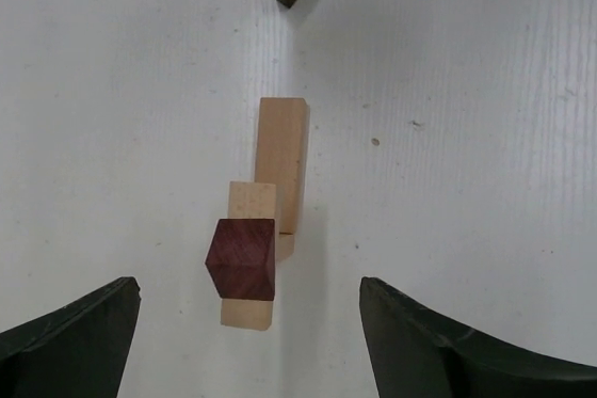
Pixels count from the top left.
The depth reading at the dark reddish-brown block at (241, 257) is 19.5 cm.
